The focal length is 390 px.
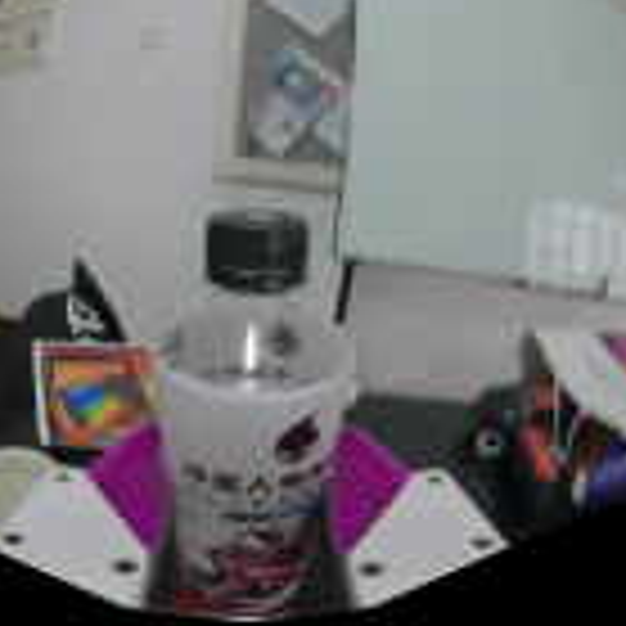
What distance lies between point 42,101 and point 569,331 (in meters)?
1.697

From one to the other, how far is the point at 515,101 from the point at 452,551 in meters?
0.881

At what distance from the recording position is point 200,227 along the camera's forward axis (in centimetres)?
121.1

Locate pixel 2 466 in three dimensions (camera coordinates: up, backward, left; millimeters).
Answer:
(-121, -199, 213)

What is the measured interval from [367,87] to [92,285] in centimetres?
65.6

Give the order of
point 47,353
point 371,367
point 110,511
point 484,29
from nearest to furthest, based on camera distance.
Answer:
1. point 110,511
2. point 47,353
3. point 484,29
4. point 371,367

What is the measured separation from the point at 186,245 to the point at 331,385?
1.231 meters

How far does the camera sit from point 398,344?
1306mm

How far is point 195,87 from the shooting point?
103.7 centimetres

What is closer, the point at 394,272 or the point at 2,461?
the point at 2,461

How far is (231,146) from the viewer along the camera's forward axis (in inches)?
42.96

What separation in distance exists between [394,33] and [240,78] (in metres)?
0.549

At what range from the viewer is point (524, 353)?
585mm

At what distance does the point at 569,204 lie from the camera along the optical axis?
0.730m

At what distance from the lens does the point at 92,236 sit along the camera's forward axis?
1.235 metres

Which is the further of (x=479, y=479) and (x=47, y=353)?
(x=47, y=353)

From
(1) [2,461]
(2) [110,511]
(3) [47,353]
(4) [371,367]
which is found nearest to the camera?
(2) [110,511]

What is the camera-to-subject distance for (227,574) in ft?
0.422

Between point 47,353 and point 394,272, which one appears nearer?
point 47,353

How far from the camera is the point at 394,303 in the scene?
4.102ft

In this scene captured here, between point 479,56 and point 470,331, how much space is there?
883mm

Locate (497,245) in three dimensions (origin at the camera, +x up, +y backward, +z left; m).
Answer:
(0.129, -0.760, -0.396)

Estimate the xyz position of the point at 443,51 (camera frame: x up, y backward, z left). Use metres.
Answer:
(0.521, -0.652, -0.298)
